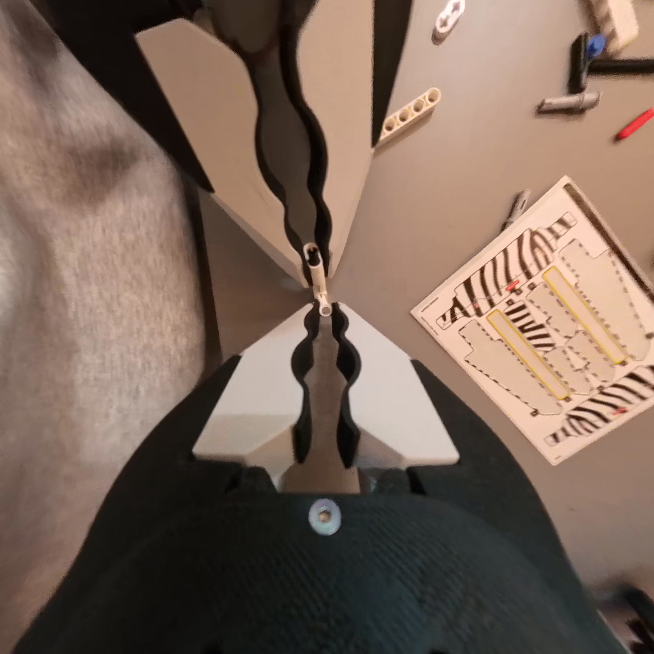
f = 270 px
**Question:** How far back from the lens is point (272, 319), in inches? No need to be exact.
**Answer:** roughly 7 in

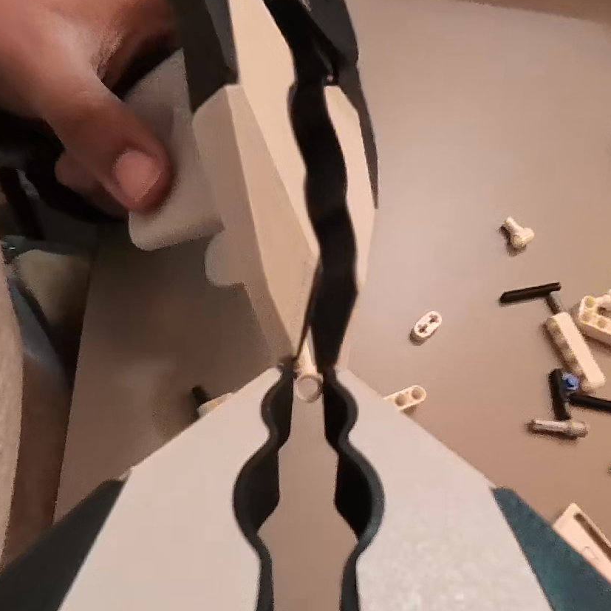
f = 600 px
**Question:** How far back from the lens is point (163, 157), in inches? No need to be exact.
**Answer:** roughly 7 in

